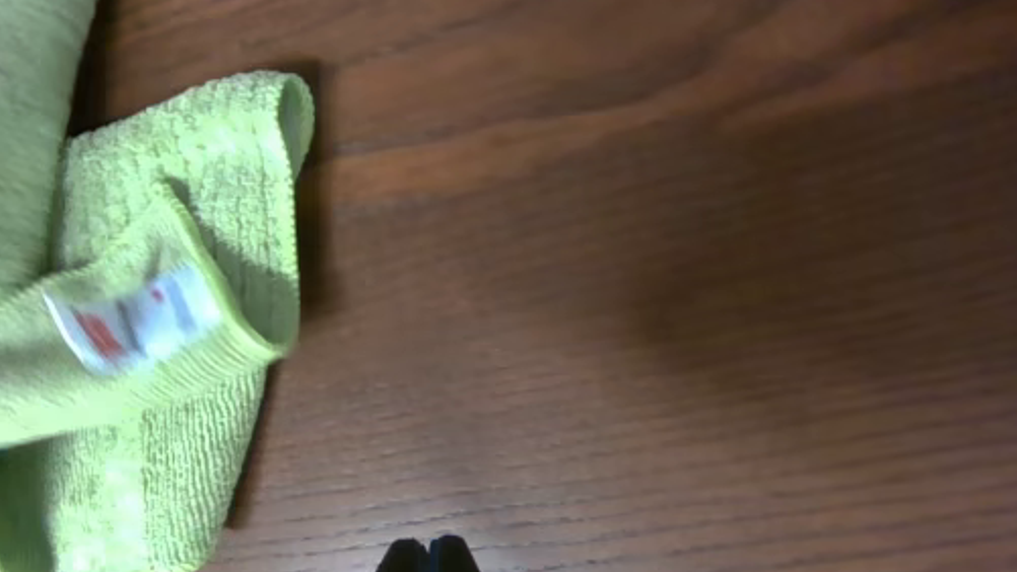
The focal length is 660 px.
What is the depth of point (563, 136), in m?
0.175
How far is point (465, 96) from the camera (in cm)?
18.3
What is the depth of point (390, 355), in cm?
18.7
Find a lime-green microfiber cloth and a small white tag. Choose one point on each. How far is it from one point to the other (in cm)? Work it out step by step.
Lime-green microfiber cloth: at (17, 226), depth ≈ 18.7 cm
Small white tag: at (126, 331), depth ≈ 17.2 cm
Gap in the image plane ≈ 4.9 cm
Depth gap = 18.7 - 17.2 = 1.5 cm
Straight-line distance = √(gap in the image plane² + depth gap²) = √(4.9² + 1.5²) = 5.1 cm
